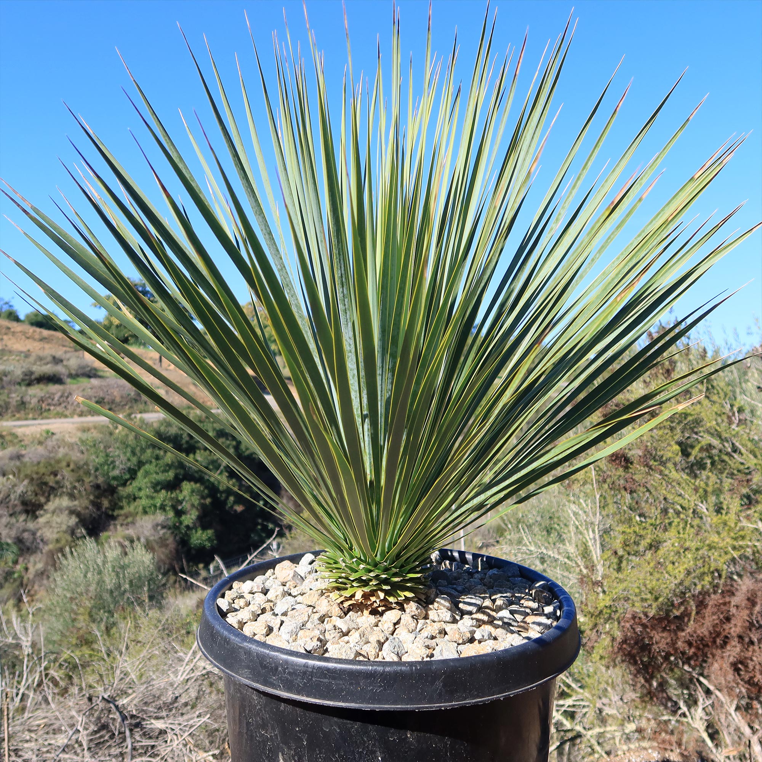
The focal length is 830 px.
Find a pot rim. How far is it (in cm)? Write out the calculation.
Pixel: (388, 673)
Edges: (202, 652), (574, 658)
Size in the image = √((574 − 202)² + (658 − 652)²) = 372 px
Real size ≈ 41.0 cm
Depth = focal length × real size / size in the image = 830 × 41.0 / 372 = 91.5 cm
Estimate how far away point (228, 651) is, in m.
0.972
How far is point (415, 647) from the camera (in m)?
0.967
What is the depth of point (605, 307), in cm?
101.6
